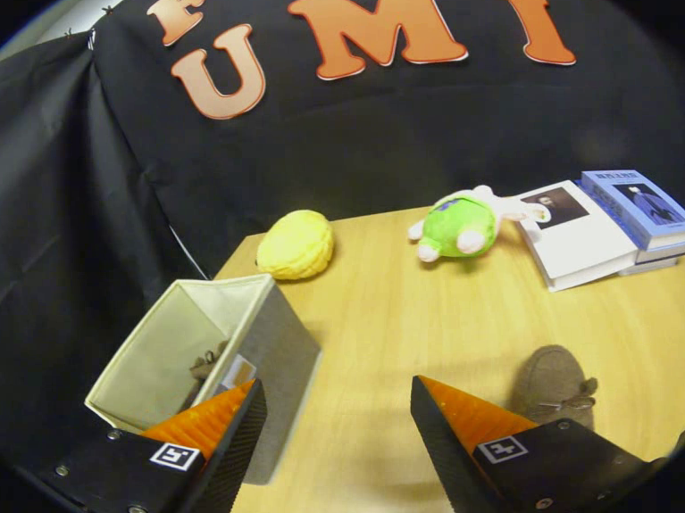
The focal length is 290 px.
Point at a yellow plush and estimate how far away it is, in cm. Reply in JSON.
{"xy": [296, 244], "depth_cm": 53.9}
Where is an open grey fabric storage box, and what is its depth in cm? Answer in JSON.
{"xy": [265, 349], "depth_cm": 29.3}
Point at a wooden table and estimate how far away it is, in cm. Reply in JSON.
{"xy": [435, 322], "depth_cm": 39.5}
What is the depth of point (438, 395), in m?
0.112
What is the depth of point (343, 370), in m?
0.378
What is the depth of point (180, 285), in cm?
36.9
